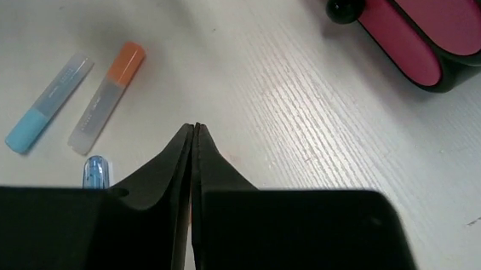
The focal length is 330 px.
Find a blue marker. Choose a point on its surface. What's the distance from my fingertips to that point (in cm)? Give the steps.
Where the fingertips would meet: pixel (194, 132), depth ≈ 14.9 cm
Blue marker: pixel (95, 171), depth ≈ 30.8 cm
Forward = object depth − fingertip depth = 30.8 − 14.9 = 15.9 cm
Right of the fingertips ≈ -9.9 cm
Down from the fingertips ≈ 5.4 cm
Total distance = √(forward² + right² + down²) = √(15.9² + (-9.9)² + 5.4²) = 19.5 cm
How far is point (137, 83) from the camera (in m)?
0.336
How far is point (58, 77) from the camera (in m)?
0.343
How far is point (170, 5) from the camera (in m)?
0.354
